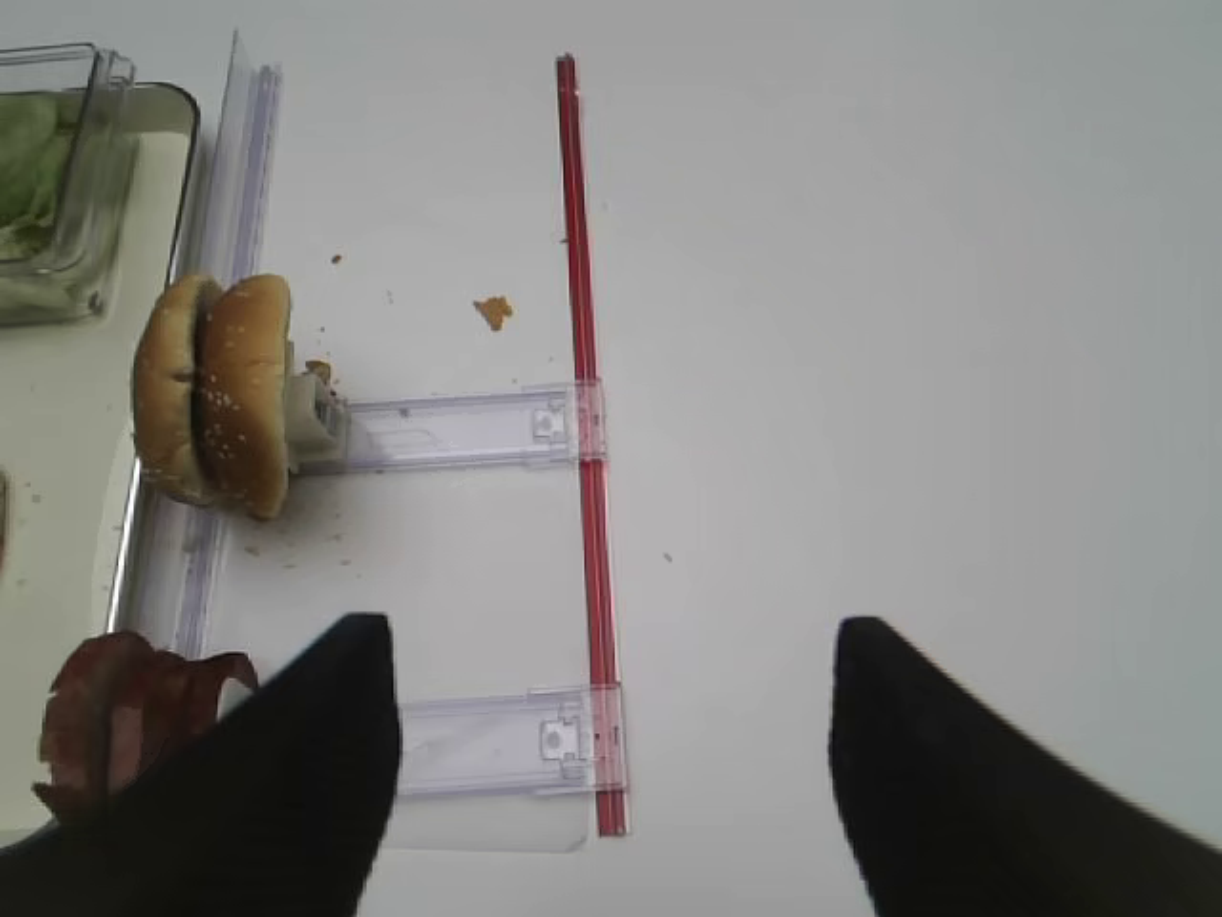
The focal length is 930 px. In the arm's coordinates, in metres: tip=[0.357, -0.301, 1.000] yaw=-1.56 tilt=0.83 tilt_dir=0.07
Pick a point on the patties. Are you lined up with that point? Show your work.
Patties: at (117, 725)
Where the gripper would land, going straight down: (650, 816)
Offset right in the picture ≈ -0.166 m
Offset up in the picture ≈ 0.022 m
Picture right, in the arm's axes = (cos(yaw), sin(yaw)) = (cos(-1.56), sin(-1.56)) = (0.011, -1.000)
Picture up, in the arm's axes = (-sin(yaw), cos(yaw)) = (1.000, 0.011)
Move = offset right · picture right + offset up · picture up = -0.166 · (0.011, -1.000) + 0.022 · (1.000, 0.011) = (0.020, 0.166) m
Target = tip + move = (0.357, -0.301) + (0.020, 0.166) = (0.377, -0.135) m
Distance to move = √(0.020² + 0.166²) = 0.167 m
Lined up (within 0.02 m)? 0.167 ≥ 0.02, so no
